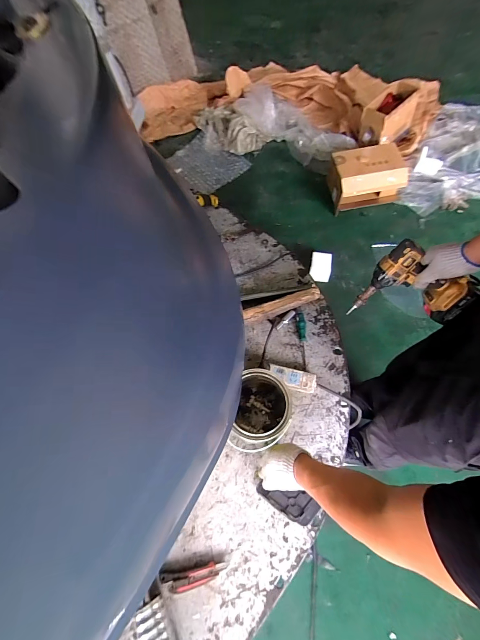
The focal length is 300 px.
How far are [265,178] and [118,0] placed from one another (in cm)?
140.2

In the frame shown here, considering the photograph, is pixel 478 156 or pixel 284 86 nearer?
pixel 478 156

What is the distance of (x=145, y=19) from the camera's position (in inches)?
78.05

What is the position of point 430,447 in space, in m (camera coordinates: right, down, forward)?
(0.396, 0.265, 0.612)

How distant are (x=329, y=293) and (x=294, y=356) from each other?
2.590 feet

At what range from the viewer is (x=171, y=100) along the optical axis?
7.253ft

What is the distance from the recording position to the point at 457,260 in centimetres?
61.2

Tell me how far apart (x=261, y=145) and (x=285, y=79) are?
1.842ft

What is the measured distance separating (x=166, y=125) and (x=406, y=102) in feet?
5.202

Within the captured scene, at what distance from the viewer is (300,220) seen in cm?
174.2

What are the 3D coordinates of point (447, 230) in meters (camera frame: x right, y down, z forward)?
(1.131, -0.486, 1.606)

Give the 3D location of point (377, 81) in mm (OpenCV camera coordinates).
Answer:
(935, -1620, 2006)

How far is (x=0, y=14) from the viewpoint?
0.498 ft

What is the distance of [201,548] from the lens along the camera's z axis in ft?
2.275

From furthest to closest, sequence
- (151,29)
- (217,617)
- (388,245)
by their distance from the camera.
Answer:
(151,29), (388,245), (217,617)

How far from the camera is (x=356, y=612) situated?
104.2cm

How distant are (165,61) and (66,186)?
263.8 cm

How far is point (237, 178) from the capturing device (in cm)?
190.7

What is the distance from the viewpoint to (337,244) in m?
1.618

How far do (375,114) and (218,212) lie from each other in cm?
128.0

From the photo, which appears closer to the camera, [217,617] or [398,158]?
[217,617]

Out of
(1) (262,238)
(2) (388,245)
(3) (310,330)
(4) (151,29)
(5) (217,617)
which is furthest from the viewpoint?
(4) (151,29)

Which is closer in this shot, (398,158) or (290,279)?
(290,279)
